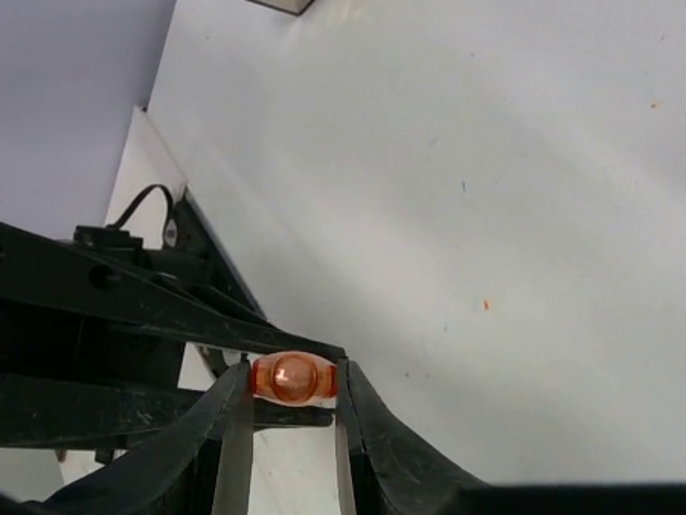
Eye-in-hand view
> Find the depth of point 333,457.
0.399 m
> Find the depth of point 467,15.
0.332 m
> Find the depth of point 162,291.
0.193 m
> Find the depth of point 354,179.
0.398 m
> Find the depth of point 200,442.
0.091 m
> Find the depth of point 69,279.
0.181 m
